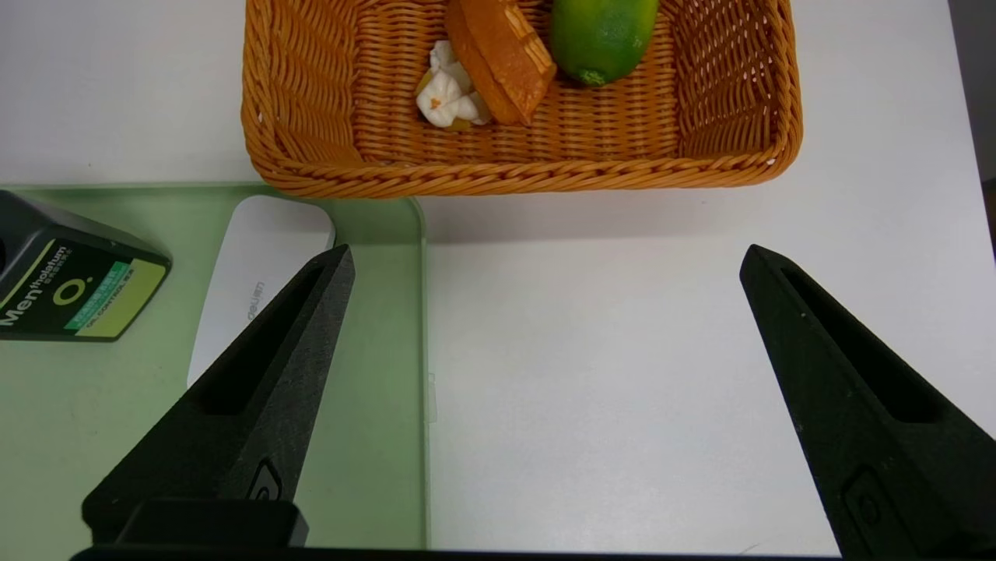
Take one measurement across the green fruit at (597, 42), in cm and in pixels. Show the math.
Actual size ≈ 5.9 cm
Edges: (550, 42), (649, 42)
Size in pixels = 649 − 550 = 99 px
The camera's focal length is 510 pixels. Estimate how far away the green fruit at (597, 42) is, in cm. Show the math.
Distance = focal length × actual size ÷ size in pixels = 510 × 5.9 ÷ 99 = 30.4 cm
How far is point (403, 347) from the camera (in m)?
0.327
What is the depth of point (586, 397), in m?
0.329
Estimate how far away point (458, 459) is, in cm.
31.9
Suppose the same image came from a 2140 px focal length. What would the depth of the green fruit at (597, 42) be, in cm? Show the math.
Distance = focal length × actual size ÷ size in pixels = 2140 × 5.9 ÷ 99 = 127.5 cm
